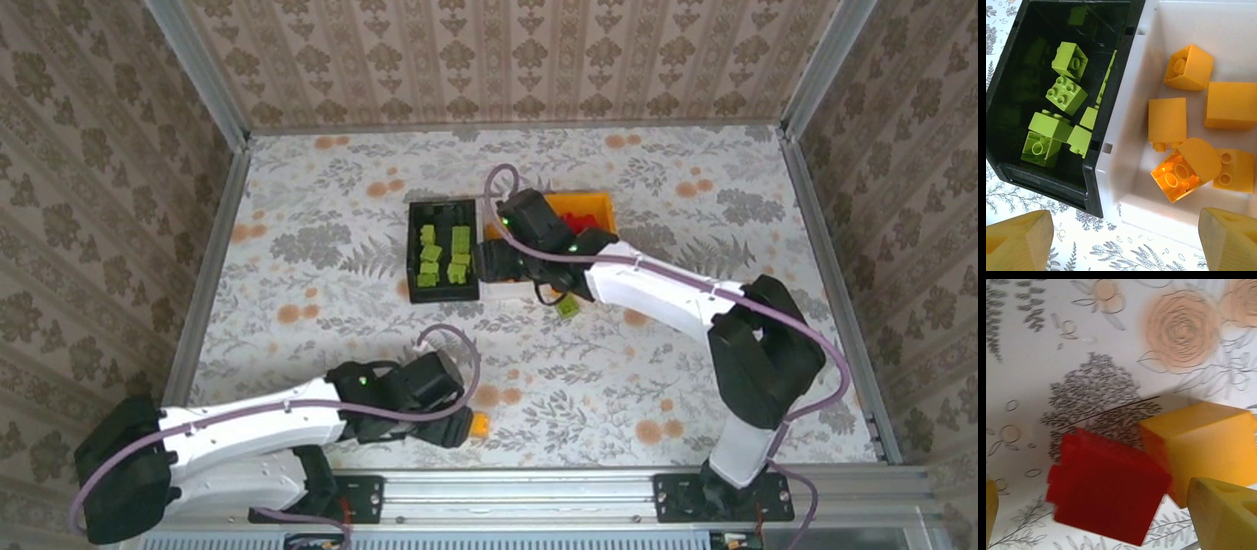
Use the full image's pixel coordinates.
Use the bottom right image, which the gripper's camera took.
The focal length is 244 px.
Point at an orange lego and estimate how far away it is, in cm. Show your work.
Pixel: (1204, 447)
Opposite edges: (1160, 464), (1256, 433)
Apparent span = √((1256 − 1160)² + (464 − 433)²) = 101 px
Physical span ≈ 4.2 cm
Depth = focal length × physical span / apparent span = 244 × 4.2 / 101 = 10.1 cm
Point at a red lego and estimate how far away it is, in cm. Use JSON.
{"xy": [1104, 491], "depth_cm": 9.2}
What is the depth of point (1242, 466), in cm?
10.3
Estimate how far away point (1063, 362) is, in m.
0.115
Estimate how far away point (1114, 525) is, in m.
0.094
